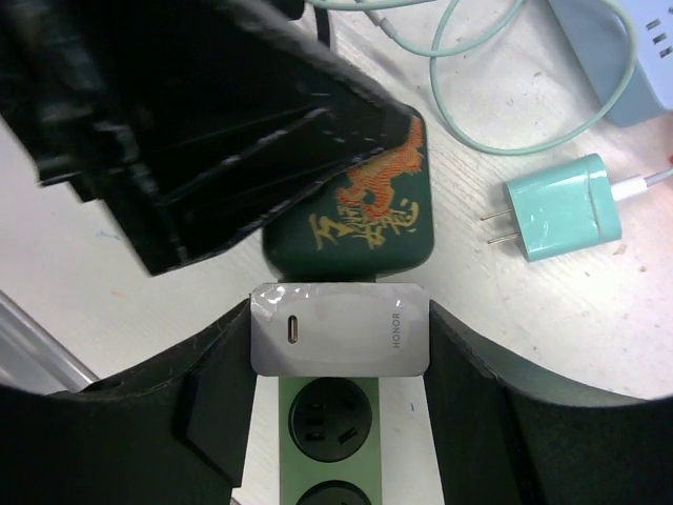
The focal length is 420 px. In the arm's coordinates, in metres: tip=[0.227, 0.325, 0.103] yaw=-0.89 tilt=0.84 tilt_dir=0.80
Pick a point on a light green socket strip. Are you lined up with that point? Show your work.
Light green socket strip: pixel (302, 472)
Spot straight below the gripper: (340, 308)
Offset right in the image ≈ -0.019 m
Offset up in the image ≈ -0.073 m
Image right, in the arm's axes = (cos(yaw), sin(yaw)) = (cos(-0.89), sin(-0.89)) = (0.629, -0.777)
Image up, in the arm's axes = (-sin(yaw), cos(yaw)) = (0.777, 0.629)
Move = offset right × image right + offset up × image up = -0.019 × (0.629, -0.777) + (-0.073) × (0.777, 0.629) = (-0.069, -0.031) m
New position = tip + move = (0.227, 0.325) + (-0.069, -0.031) = (0.158, 0.294) m
Length of the move = √((-0.069)² + (-0.031)²) = 0.076 m
Lined up (within 0.02 m)? 0.076 ≥ 0.02, so no
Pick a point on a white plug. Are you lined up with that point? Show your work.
White plug: pixel (321, 328)
Spot straight below the gripper: (340, 308)
Offset right in the image ≈ -0.002 m
Offset up in the image ≈ -0.002 m
Image right, in the arm's axes = (cos(yaw), sin(yaw)) = (cos(-0.89), sin(-0.89)) = (0.629, -0.777)
Image up, in the arm's axes = (-sin(yaw), cos(yaw)) = (0.777, 0.629)
Move = offset right × image right + offset up × image up = -0.002 × (0.629, -0.777) + (-0.002) × (0.777, 0.629) = (-0.003, 0.000) m
New position = tip + move = (0.227, 0.325) + (-0.003, 0.000) = (0.224, 0.325) m
Length of the move = √((-0.003)² + 0.000²) = 0.003 m
Lined up (within 0.02 m)? 0.003 < 0.02, so yes
